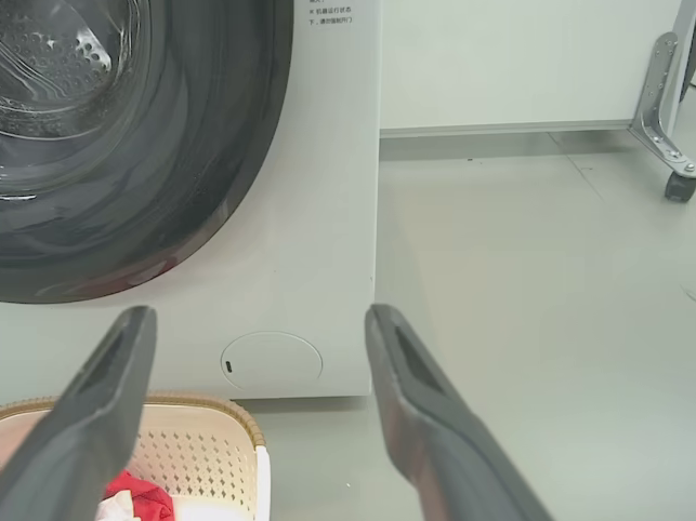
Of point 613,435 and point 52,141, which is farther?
point 613,435

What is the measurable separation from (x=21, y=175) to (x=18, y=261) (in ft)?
0.241

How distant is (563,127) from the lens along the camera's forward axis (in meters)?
1.111

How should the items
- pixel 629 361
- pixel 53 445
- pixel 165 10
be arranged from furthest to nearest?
pixel 629 361, pixel 165 10, pixel 53 445

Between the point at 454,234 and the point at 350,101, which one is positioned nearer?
the point at 350,101

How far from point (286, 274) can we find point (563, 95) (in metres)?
0.791

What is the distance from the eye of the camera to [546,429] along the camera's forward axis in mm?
616

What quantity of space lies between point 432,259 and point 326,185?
468 millimetres

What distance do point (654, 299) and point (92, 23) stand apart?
774 millimetres

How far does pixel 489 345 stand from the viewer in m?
0.727

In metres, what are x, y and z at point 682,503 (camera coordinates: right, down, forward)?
(0.327, 0.239, 0.542)

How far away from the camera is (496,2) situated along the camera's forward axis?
0.961 metres

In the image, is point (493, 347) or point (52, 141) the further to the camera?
point (493, 347)

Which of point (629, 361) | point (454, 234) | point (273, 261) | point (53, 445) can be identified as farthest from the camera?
point (454, 234)

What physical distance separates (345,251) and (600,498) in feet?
1.173

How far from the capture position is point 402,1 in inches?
36.99

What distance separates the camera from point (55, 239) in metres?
0.431

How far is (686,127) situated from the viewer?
127.3 cm

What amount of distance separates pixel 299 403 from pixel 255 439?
0.750 ft

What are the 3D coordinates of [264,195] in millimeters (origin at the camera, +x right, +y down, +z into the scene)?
(-71, -55, 453)

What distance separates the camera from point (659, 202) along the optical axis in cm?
102.1

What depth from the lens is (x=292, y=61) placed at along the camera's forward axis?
1.295 feet

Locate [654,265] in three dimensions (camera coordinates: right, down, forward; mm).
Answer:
(459, 10, 868)
